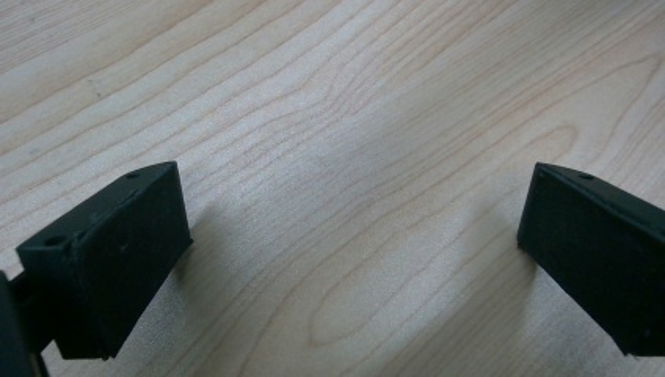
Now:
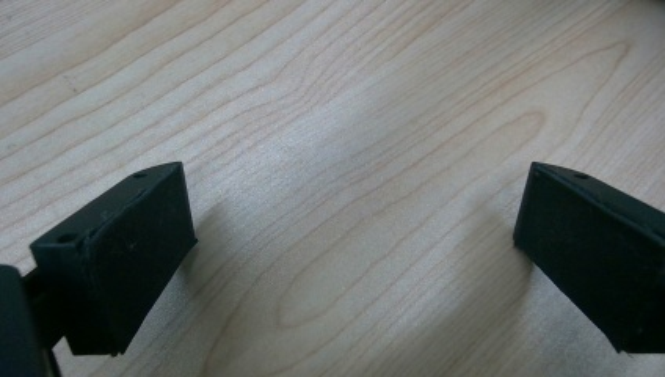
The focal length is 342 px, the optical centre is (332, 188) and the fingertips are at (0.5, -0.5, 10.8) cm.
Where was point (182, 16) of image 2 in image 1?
[208, 21]
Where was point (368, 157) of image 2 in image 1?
[401, 169]
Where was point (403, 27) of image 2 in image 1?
[432, 37]
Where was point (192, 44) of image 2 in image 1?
[218, 50]
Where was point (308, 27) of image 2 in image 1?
[335, 35]
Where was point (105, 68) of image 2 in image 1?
[130, 72]
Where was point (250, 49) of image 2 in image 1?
[277, 56]
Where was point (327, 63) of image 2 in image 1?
[355, 72]
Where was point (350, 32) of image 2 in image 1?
[379, 40]
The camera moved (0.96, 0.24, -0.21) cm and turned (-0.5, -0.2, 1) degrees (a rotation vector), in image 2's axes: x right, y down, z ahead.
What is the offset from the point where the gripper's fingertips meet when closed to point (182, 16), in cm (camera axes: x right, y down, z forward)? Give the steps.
Match in image 1: (208, 21)
Lens distortion: small
With the camera's turn undone = (208, 21) rotated by (0.5, 0.2, -1) degrees = (206, 20)
Shift in x = 206 - 182 = 24 px
Pixels from centre = 206 - 332 = -126 px
Depth = (focal length * move right - pixels from centre * move ahead) / shift = (342 * 0.96 - (-126) * (-0.21)) / 24 = (328.32 - 26.46) / 24 = 301.86 / 24 = 12.6 cm
Right of the camera = (x - centre x) * depth / focal length = (182 - 332) * 12.6 / 342 = -5.5 cm
Down from the camera = (y - centre y) * depth / focal length = (16 - 188) * 12.6 / 342 = -6.3 cm
Offset = (right, down, depth) - fingertips = (-5.5, -6.3, 12.6) - (0.5, -0.5, 10.8) = (-6.0, -5.8, 1.8) cm
Between the fingers? no
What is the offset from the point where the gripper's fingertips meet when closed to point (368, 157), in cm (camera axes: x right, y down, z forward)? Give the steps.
Match in image 1: (401, 169)
Lens distortion: small
With the camera's turn undone = (401, 169) rotated by (0.5, 0.2, -1) degrees = (402, 165)
Shift in x = 402 - 368 = 34 px
Pixels from centre = 402 - 332 = 70 px
Depth = (focal length * move right - pixels from centre * move ahead) / shift = (342 * 0.96 - 70 * (-0.21)) / 34 = (328.32 - (-14.7)) / 34 = 343.02 / 34 = 10.1 cm
Right of the camera = (x - centre x) * depth / focal length = (368 - 332) * 10.1 / 342 = 1.1 cm
Down from the camera = (y - centre y) * depth / focal length = (157 - 188) * 10.1 / 342 = -0.9 cm
Offset = (right, down, depth) - fingertips = (1.1, -0.9, 10.1) - (0.5, -0.5, 10.8) = (0.6, -0.4, -0.7) cm
Between the fingers? yes
